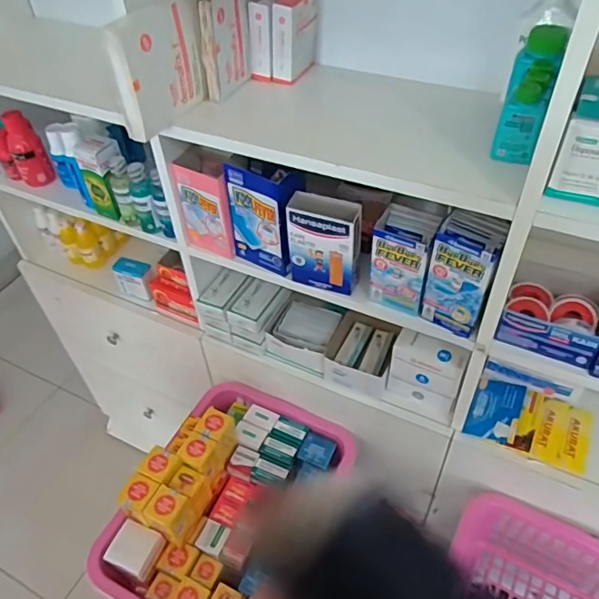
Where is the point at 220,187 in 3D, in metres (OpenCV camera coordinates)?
(-0.113, -0.160, 0.749)

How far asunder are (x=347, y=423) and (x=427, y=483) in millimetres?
198

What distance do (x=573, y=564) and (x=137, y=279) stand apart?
91.8 cm

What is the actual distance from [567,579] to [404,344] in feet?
1.571

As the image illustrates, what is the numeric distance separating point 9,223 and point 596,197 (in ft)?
3.508

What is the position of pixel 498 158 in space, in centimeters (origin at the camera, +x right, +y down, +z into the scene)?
(22.8, -16.1, 59.9)

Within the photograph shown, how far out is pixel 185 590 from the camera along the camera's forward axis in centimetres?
83.1

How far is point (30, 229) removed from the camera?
3.689ft

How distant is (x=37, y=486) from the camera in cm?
150.6

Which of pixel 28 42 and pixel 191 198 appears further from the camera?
pixel 28 42

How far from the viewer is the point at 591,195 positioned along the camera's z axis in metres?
0.534

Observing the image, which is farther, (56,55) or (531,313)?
(56,55)

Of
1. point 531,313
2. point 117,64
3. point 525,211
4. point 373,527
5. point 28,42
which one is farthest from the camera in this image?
point 28,42

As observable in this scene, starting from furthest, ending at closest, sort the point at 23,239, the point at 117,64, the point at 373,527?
the point at 23,239 > the point at 117,64 > the point at 373,527

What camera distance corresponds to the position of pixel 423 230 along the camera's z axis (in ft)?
2.276

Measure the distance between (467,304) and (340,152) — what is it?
32.8cm

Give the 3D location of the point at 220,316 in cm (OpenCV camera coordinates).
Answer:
(-13.9, 2.9, 92.2)

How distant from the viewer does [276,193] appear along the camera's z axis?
2.320 ft

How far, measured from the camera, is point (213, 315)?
3.074 ft

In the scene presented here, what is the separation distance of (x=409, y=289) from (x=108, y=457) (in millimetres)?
1187

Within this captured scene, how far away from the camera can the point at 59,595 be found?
1302 mm

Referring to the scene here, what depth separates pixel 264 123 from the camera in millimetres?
788

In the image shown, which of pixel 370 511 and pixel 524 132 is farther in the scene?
pixel 524 132
